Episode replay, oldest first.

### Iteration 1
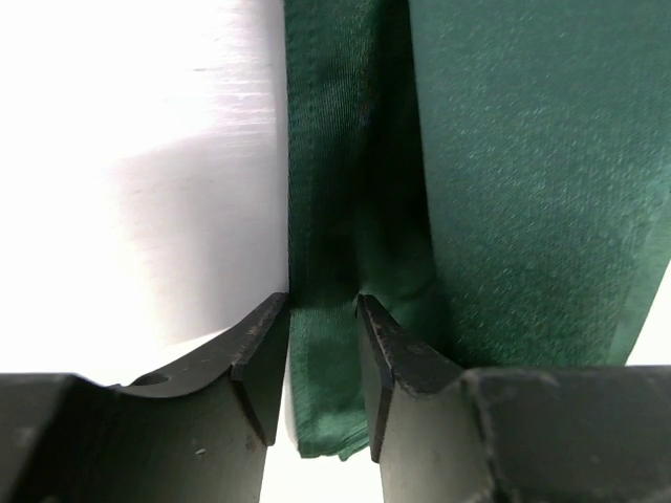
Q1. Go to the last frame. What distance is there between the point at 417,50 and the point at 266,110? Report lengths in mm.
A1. 44 mm.


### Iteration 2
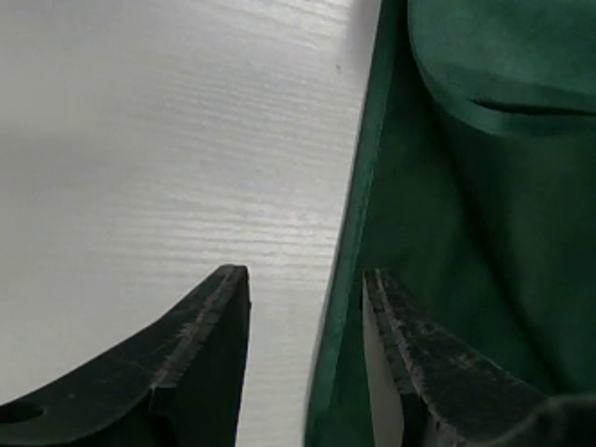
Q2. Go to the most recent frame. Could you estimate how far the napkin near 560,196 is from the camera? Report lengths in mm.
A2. 296 mm.


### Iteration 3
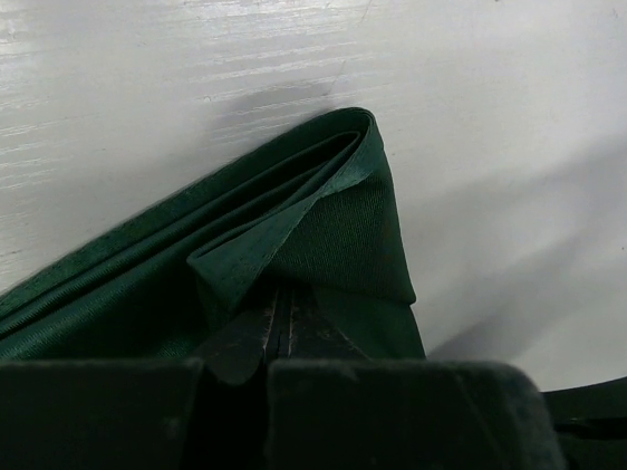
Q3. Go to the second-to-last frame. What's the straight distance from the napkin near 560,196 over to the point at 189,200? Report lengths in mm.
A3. 160 mm.

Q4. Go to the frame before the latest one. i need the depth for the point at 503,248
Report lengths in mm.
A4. 296 mm.

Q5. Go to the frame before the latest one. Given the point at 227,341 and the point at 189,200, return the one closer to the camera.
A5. The point at 227,341.

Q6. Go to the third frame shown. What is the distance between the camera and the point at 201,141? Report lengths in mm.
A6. 123 mm.

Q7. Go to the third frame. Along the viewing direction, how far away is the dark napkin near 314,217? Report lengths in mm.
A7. 145 mm.

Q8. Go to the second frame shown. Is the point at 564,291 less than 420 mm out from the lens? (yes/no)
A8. Yes.

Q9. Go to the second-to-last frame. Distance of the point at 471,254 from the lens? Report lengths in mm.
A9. 292 mm.

